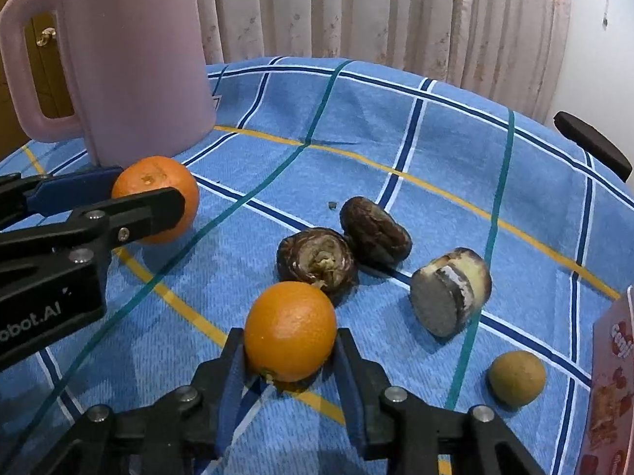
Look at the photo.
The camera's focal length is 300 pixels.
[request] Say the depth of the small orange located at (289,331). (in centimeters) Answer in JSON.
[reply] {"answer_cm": 10}
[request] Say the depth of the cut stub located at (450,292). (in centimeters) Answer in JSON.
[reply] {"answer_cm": 11}
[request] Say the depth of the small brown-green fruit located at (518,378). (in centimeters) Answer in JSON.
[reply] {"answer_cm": 9}
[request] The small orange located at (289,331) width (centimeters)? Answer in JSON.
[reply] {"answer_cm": 3}
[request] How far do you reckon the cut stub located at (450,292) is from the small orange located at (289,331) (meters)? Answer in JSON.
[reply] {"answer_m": 0.07}
